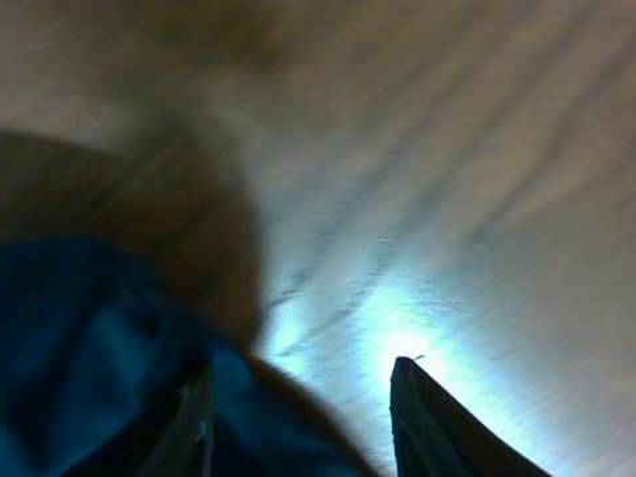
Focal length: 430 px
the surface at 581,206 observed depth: 15.4 cm
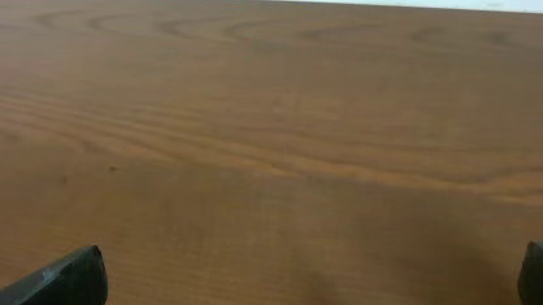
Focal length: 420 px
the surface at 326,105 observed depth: 40.8 cm
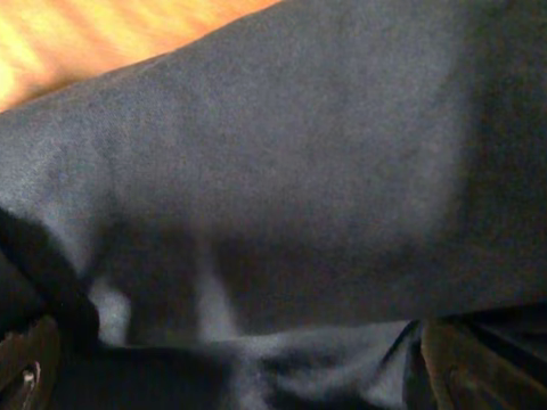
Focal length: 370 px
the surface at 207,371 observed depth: 10.8 cm
